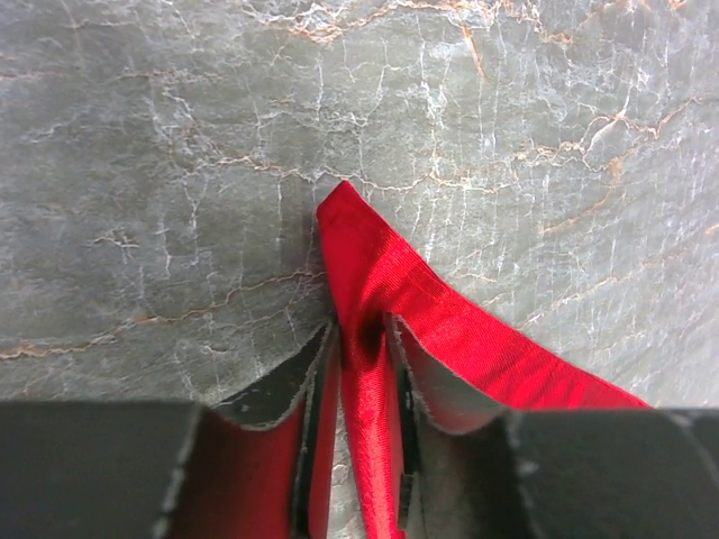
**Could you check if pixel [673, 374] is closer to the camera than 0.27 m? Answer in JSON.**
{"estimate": false}

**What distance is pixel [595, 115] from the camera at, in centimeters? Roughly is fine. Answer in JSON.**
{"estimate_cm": 21}

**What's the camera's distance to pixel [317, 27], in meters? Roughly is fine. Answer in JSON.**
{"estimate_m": 0.12}

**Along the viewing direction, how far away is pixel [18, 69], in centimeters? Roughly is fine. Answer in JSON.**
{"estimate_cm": 9}

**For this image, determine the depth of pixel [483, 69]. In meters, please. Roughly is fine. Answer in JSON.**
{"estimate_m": 0.16}

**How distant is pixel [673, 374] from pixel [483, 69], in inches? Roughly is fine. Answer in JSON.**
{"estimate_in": 15}

